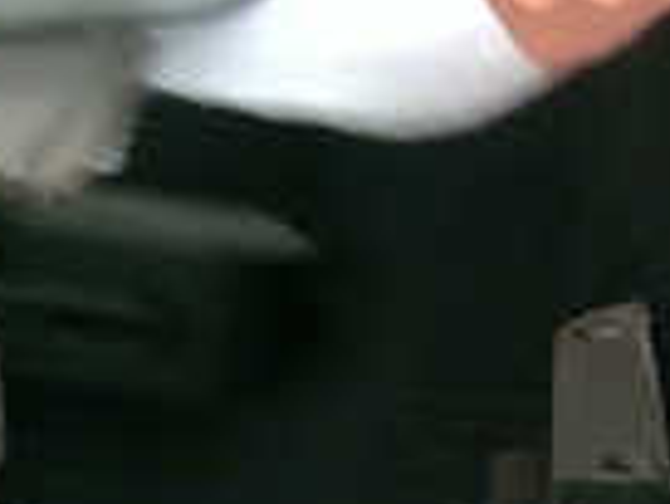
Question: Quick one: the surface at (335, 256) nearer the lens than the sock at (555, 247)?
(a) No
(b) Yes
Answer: (a)

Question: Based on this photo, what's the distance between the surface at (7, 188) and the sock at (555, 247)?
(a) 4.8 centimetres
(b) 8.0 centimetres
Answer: (b)

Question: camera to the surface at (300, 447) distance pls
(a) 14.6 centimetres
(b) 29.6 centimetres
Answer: (a)

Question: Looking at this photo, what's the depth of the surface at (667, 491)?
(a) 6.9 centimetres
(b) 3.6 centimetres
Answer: (a)

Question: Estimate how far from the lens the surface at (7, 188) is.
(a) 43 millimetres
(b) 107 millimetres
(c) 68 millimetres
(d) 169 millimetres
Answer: (d)

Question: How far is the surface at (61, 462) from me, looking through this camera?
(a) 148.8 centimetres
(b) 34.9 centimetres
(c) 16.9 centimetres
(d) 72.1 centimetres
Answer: (c)

